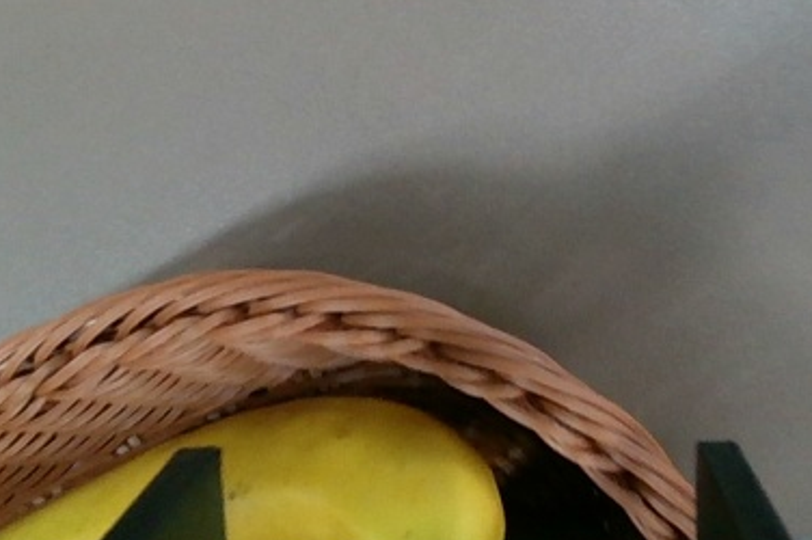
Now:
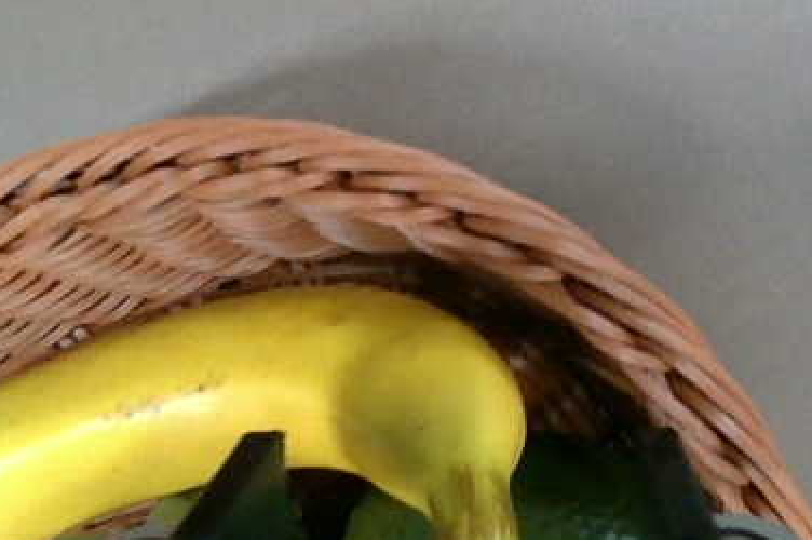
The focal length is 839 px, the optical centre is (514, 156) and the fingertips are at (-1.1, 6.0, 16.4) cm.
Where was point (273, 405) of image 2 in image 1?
[291, 509]
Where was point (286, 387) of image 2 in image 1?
[301, 494]
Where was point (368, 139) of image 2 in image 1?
[355, 283]
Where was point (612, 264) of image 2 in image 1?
[571, 384]
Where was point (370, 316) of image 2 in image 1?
[369, 427]
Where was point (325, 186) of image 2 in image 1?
[320, 326]
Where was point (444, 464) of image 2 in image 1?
out of view
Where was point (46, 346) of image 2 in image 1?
[106, 454]
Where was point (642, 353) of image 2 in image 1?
[601, 457]
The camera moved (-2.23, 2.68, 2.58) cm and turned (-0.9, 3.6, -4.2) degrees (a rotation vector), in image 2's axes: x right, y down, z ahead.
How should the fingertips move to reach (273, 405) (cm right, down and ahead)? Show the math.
Same point in image 1: (291, 509)
Lens distortion: small
Without the rotation = (291, 509) rotated by (0.9, -3.6, 4.2) degrees = (210, 481)
Shift in y = 481 - 405 = 76 px
Pixels from centre = 481 - 156 = 325 px
Depth = (focal length * move down - pixels from centre * move ahead) / shift = (839 * 2.68 - 325 * 2.58) / 76 = (2248.52 - 838.5) / 76 = 1410.02 / 76 = 18.6 cm
Right of the camera = (x - centre x) * depth / focal length = (273 - 514) * 18.6 / 839 = -5.3 cm
Down from the camera = (y - centre y) * depth / focal length = (405 - 156) * 18.6 / 839 = 5.5 cm
From the fingertips = (right, down, depth) - fingertips = (-5.3, 5.5, 18.6) - (-1.1, 6.0, 16.4) = (-4.2, -0.5, 2.2) cm
Would the fingertips close on that exact spot? no
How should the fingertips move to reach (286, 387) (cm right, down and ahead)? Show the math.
Same point in image 1: (301, 494)
Lens distortion: small
Without the rotation = (301, 494) rotated by (0.9, -3.6, 4.2) degrees = (221, 466)
Shift in y = 466 - 387 = 79 px
Pixels from centre = 466 - 156 = 310 px
Depth = (focal length * move down - pixels from centre * move ahead) / shift = (839 * 2.68 - 310 * 2.58) / 79 = (2248.52 - 799.8) / 79 = 1448.72 / 79 = 18.3 cm
Right of the camera = (x - centre x) * depth / focal length = (286 - 514) * 18.3 / 839 = -5.0 cm
Down from the camera = (y - centre y) * depth / focal length = (387 - 156) * 18.3 / 839 = 5.0 cm
From the fingertips = (right, down, depth) - fingertips = (-5.0, 5.0, 18.3) - (-1.1, 6.0, 16.4) = (-3.9, -1.0, 1.9) cm
Would the fingertips close on that exact spot? no
